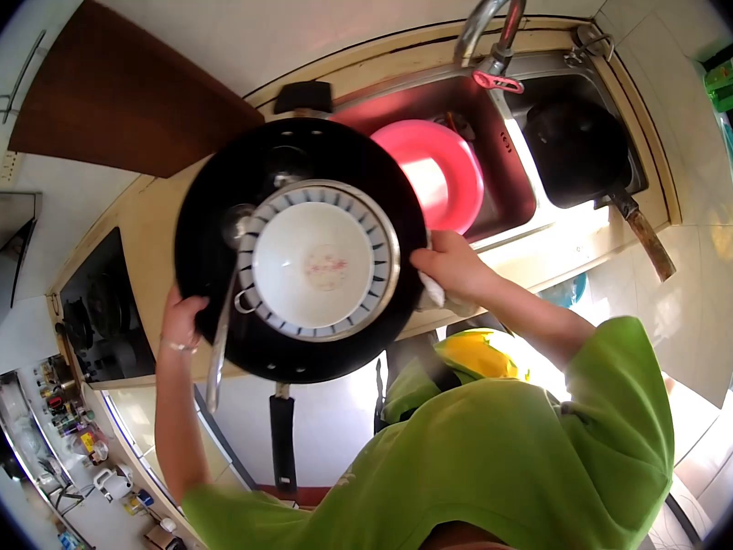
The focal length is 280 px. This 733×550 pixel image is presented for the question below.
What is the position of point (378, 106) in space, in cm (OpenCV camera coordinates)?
(2.6, -35.5, 52.2)

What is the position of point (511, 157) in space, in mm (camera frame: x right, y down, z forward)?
(292, -234, 479)

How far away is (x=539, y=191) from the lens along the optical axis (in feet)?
1.49

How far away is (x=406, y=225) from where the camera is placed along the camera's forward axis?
1.042ft

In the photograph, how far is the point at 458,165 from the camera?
1.904ft

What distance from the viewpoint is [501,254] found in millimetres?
466

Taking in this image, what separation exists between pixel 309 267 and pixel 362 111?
1.281ft

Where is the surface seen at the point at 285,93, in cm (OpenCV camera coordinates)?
(-10.7, -23.8, 30.4)

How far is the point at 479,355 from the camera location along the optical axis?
426mm

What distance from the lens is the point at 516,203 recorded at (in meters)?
0.53

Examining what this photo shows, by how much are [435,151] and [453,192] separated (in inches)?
4.22

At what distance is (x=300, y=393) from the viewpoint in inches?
50.64

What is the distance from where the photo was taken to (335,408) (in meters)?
1.26

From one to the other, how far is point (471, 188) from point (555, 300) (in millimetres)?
650

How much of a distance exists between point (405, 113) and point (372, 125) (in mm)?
85

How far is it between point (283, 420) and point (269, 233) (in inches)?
9.17

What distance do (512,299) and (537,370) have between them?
0.800 feet

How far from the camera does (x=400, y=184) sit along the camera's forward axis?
0.31m

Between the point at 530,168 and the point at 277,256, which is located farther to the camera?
the point at 530,168

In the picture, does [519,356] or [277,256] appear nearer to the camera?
[277,256]
